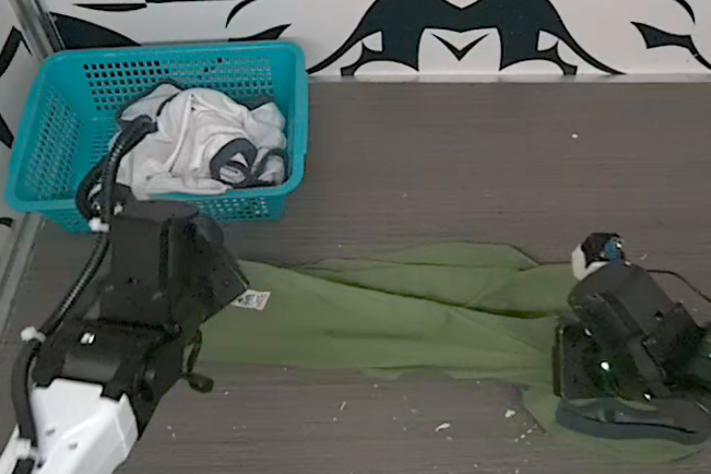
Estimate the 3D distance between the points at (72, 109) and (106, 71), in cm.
7.2
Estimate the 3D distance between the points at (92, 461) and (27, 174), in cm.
60.1
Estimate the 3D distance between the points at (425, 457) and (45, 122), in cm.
64.0
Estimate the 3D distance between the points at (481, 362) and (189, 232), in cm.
42.7
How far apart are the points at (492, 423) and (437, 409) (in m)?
0.061
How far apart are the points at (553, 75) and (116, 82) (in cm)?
64.1
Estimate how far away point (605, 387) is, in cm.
71.8
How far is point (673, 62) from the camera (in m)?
1.268
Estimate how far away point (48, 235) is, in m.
1.080
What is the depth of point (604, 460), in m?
0.874
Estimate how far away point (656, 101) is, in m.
1.229
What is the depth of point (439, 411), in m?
0.910
